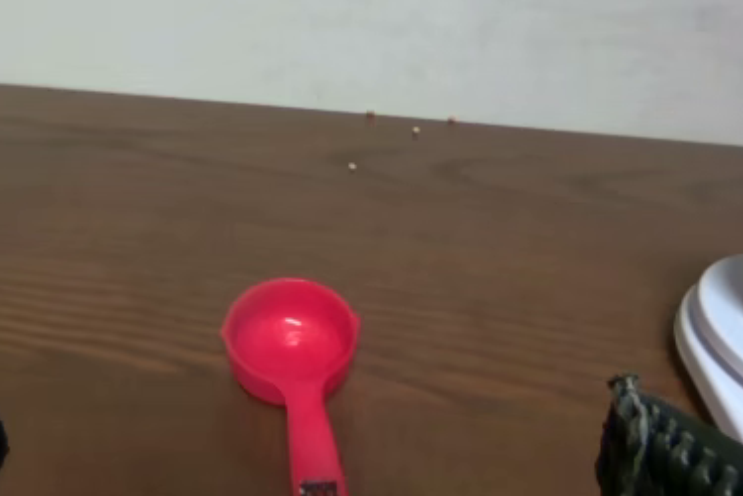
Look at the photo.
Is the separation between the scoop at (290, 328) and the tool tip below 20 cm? Nope.
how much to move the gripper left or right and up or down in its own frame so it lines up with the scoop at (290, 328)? 0.8 cm left, 13.1 cm down.
